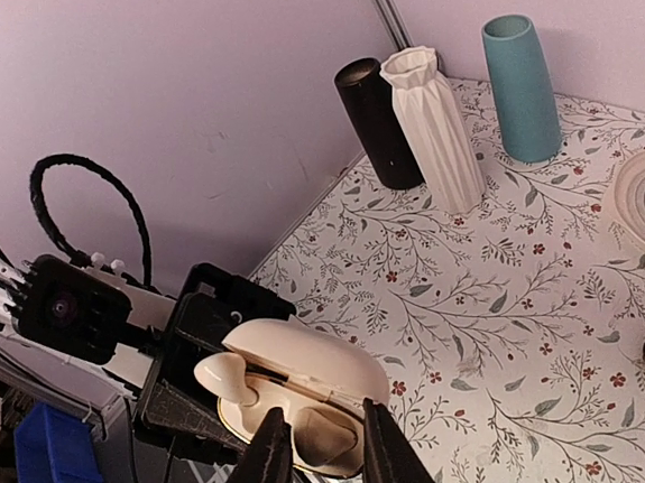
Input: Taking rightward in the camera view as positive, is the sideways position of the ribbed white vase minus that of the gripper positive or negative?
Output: positive
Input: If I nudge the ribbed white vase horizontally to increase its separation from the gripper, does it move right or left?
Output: right
